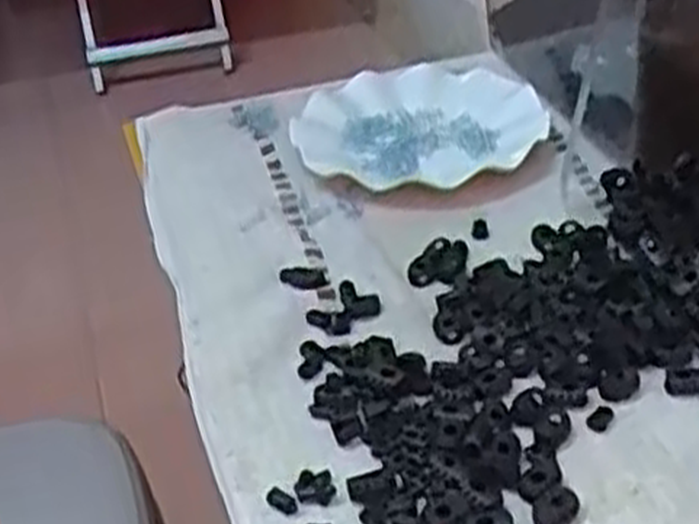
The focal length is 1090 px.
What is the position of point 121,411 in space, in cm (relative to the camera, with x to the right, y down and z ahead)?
(-28.0, 18.4, 134.2)

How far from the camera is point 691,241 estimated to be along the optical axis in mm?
617

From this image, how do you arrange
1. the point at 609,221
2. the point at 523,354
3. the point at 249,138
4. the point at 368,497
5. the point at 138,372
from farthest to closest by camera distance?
the point at 138,372 → the point at 249,138 → the point at 609,221 → the point at 523,354 → the point at 368,497

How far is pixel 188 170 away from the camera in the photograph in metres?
0.73

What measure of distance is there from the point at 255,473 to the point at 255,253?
6.84 inches

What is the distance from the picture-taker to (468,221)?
0.68 meters

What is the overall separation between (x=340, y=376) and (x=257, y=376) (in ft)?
0.14

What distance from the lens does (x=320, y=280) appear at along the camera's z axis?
2.063 feet

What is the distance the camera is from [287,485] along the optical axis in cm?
50.6

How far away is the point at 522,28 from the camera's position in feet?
2.75

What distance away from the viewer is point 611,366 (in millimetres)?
556

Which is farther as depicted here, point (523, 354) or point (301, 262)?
point (301, 262)

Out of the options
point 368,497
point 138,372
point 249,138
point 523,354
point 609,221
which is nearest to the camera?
point 368,497

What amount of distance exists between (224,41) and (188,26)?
115 millimetres

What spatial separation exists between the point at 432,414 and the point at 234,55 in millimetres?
1304

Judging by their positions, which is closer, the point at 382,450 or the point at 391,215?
the point at 382,450

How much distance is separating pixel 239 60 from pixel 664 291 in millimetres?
1279

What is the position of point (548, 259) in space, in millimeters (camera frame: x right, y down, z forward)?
(116, -2, 639)

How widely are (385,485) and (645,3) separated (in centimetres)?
32.8

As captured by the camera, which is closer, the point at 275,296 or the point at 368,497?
the point at 368,497

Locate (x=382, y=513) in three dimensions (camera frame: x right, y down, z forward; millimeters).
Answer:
(15, 113, 491)

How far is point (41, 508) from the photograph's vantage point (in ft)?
2.95

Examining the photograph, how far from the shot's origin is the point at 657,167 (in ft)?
2.21
